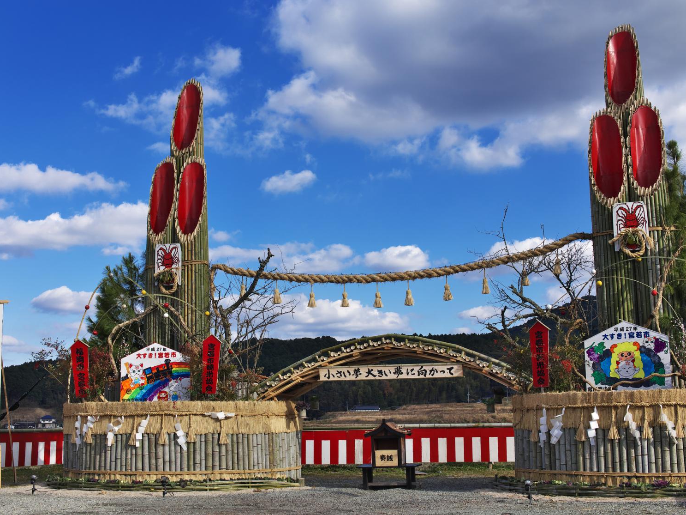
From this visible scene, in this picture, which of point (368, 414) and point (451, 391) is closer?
point (368, 414)

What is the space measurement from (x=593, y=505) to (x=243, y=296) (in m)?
10.7

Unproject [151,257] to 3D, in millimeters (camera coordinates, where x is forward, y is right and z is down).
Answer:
(20740, -5285, 1)

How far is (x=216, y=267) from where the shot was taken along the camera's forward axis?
21139mm

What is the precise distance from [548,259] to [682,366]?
5061 mm

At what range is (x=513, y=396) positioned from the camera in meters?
17.0

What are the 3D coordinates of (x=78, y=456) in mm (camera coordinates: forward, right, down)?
(18114, -6392, 4789)

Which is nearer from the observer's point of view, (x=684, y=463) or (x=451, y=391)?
(x=684, y=463)

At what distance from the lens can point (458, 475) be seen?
2266cm

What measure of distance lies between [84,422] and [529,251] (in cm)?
1176

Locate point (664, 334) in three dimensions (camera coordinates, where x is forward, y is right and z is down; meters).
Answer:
(16.77, 7.11, 1.69)

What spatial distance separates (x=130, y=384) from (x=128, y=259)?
1090 centimetres

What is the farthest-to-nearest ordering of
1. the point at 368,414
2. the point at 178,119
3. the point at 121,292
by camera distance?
the point at 368,414, the point at 121,292, the point at 178,119

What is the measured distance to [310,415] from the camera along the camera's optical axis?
4201cm

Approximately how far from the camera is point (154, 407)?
1735 centimetres

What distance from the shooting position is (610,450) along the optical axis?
47.9 feet

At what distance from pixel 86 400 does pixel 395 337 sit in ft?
26.7

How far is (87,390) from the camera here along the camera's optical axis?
18724 mm

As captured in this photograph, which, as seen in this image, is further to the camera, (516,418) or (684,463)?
(516,418)

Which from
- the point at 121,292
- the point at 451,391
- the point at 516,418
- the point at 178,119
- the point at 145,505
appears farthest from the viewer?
the point at 451,391

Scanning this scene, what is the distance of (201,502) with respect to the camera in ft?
47.9

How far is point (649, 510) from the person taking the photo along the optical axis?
12.3m

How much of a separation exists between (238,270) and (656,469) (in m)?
11.6
